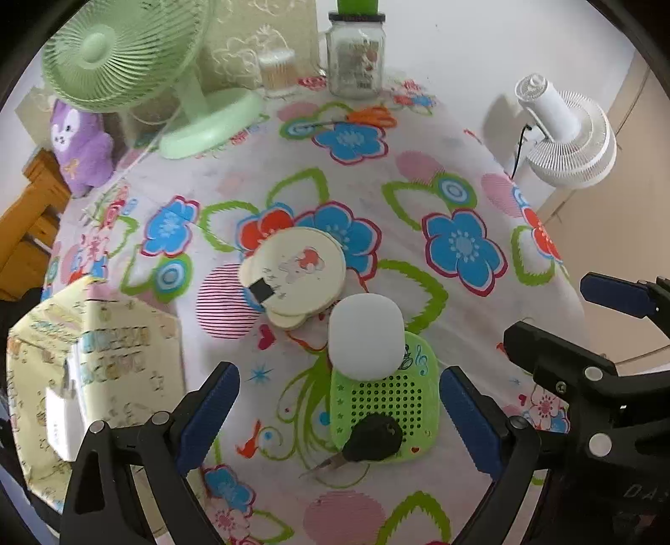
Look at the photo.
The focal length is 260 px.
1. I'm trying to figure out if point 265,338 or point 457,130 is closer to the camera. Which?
point 265,338
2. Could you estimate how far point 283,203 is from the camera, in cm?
22.2
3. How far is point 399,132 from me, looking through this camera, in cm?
26.0
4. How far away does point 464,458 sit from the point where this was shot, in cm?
14.1
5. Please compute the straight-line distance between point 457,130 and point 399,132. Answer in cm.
9.1
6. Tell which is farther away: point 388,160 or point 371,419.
point 388,160
